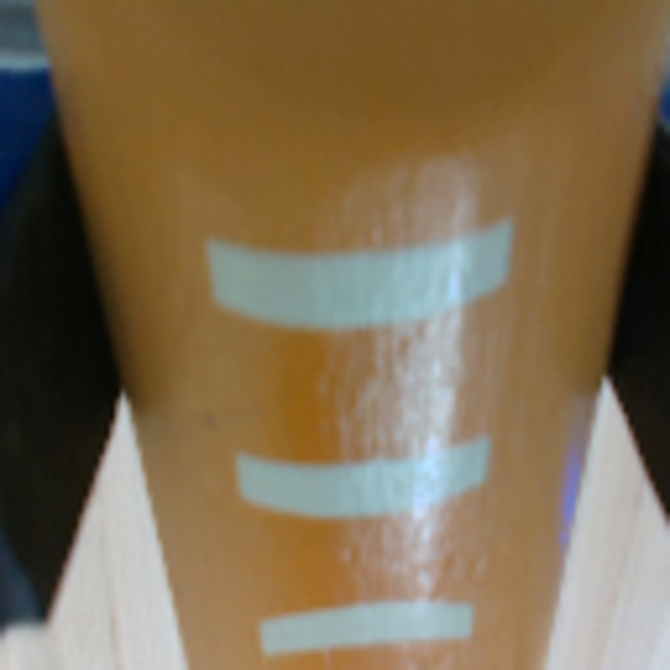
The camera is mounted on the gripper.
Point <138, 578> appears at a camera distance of 13.5 inches.
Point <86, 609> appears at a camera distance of 13.8 inches.
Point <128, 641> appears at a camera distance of 14.2 inches.
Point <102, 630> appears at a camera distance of 14.1 inches.
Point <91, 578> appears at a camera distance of 13.5 inches.
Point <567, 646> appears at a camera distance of 15.0 inches.
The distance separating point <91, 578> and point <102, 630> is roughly 1.2 inches.
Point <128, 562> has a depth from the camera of 13.3 inches.
